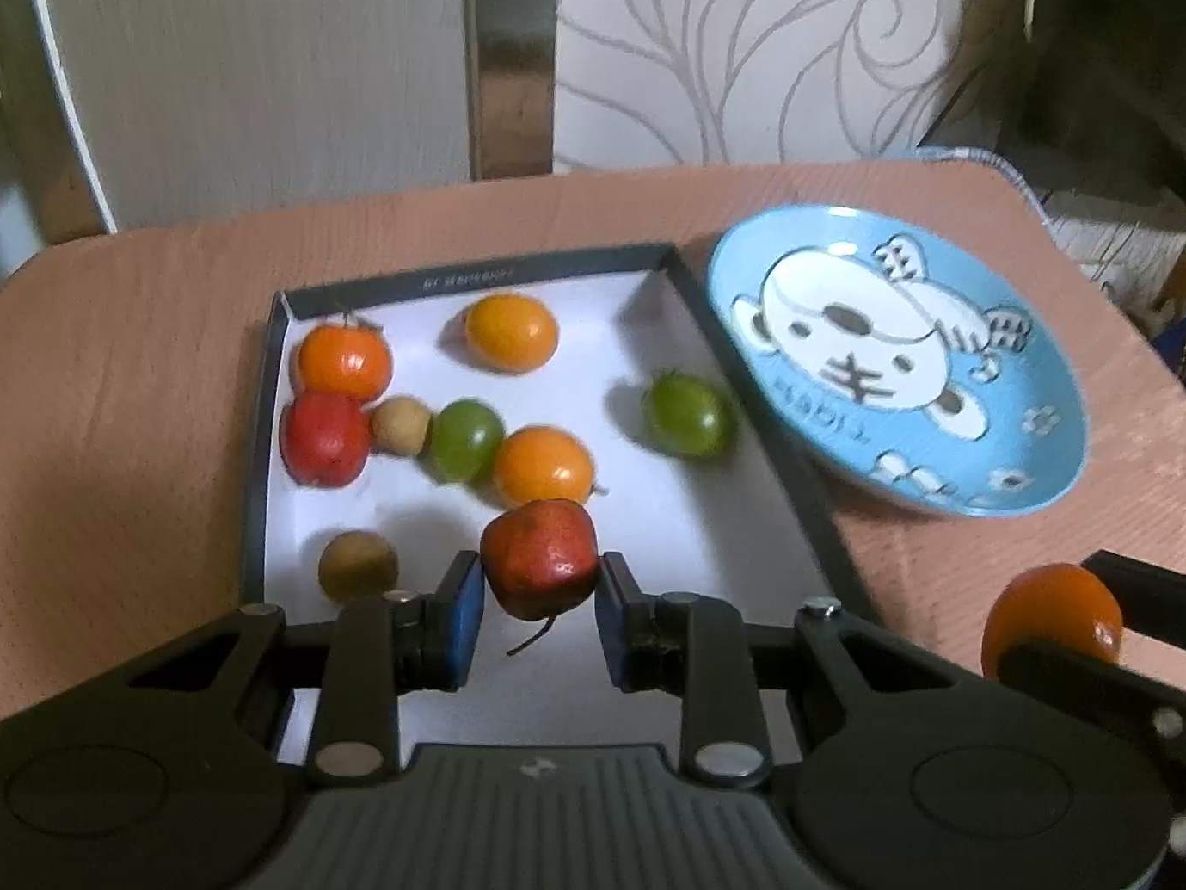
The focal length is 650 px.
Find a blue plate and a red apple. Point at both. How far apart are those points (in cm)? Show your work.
Blue plate: pixel (1054, 472), depth ~ 20.8 cm
Red apple: pixel (540, 567), depth ~ 12.9 cm
Offset across the image ~ 21.7 cm
Depth offset = 20.8 - 12.9 = 7.9 cm
Straight-line distance = sqrt(offset across the image**2 + depth offset**2) = sqrt(21.7**2 + 7.9**2) = 23.1 cm
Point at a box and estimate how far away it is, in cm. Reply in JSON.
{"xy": [272, 429], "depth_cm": 21.0}
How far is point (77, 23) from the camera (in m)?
0.262
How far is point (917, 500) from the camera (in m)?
0.199
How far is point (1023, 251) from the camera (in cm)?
37.2
